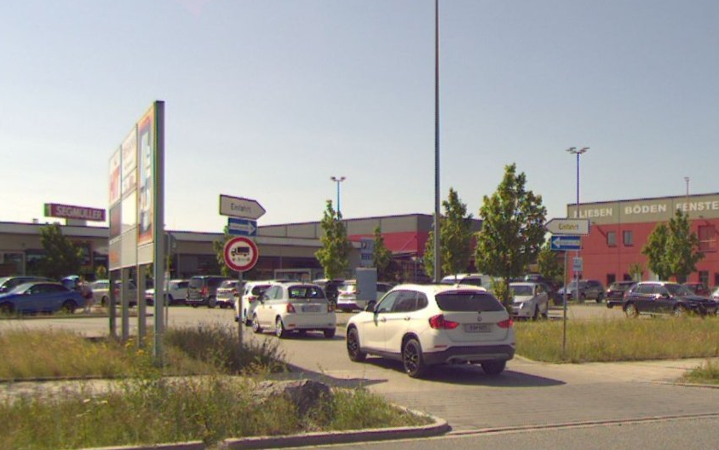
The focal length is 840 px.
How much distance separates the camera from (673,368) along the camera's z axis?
14.6 m

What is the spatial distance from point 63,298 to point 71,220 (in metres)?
40.4

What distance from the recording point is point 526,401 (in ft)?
36.0

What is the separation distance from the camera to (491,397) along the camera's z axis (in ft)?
37.0

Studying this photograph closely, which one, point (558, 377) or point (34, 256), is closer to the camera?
point (558, 377)

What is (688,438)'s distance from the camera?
8.27 meters

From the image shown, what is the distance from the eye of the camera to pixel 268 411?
29.1 feet

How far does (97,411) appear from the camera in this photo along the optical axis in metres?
8.90

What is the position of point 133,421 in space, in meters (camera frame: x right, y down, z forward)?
(-2.25, 1.90, 8.53)

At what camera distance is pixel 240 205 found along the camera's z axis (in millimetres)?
15195

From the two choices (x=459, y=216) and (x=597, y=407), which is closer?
(x=597, y=407)

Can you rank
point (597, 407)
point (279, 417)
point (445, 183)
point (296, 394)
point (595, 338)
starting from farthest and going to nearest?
point (445, 183), point (595, 338), point (597, 407), point (296, 394), point (279, 417)

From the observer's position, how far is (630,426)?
905 centimetres

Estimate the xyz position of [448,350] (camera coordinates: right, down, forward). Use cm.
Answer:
(147, 197, 1354)

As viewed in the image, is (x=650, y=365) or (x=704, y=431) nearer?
(x=704, y=431)

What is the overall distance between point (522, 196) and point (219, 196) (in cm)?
1334

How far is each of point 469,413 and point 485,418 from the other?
27 cm

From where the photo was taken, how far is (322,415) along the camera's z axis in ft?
30.4

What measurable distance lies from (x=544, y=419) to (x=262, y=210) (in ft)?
24.1

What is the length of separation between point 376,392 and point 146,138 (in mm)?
6997

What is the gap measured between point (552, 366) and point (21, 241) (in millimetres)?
71184

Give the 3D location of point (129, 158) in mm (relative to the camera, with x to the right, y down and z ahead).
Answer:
(-4674, -1271, 17720)

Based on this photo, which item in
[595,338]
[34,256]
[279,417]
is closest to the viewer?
[279,417]
